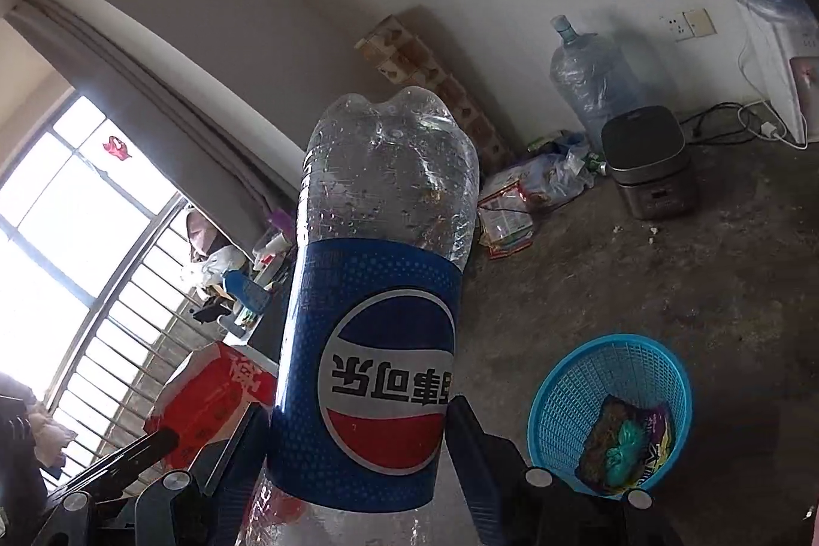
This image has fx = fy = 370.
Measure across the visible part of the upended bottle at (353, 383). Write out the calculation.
Real size ≈ 5.1 cm
Opposite edges: (279, 373), (448, 397)
Size in pixels = √((448 - 279)² + (397 - 373)²) = 171 px
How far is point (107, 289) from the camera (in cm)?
219.2
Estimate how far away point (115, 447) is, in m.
2.116
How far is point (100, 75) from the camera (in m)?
1.051
